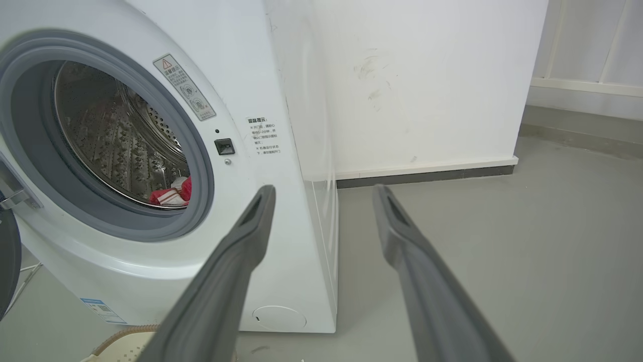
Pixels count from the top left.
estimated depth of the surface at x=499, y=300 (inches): 23
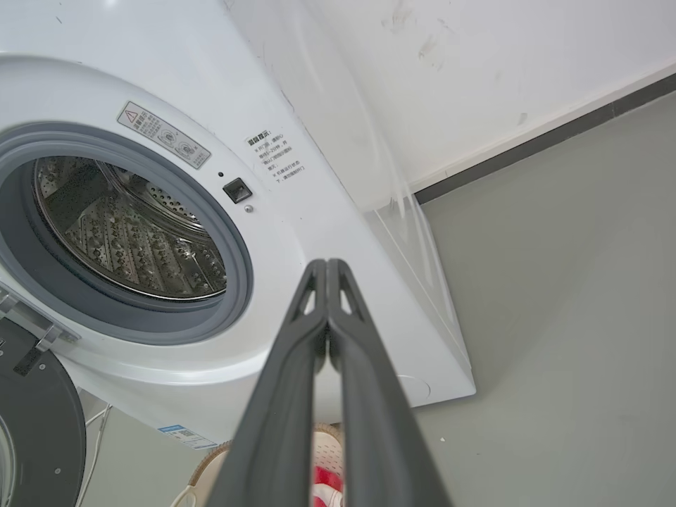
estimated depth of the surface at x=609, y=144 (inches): 32
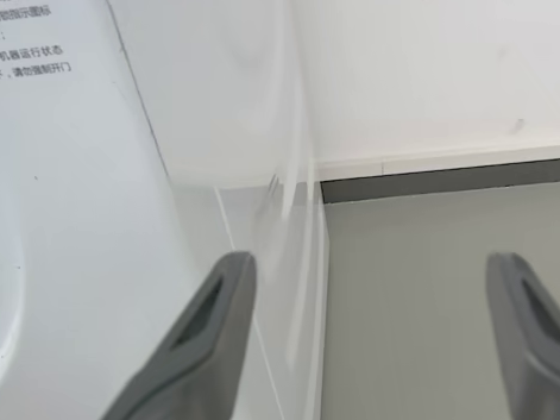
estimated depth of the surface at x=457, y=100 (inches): 34
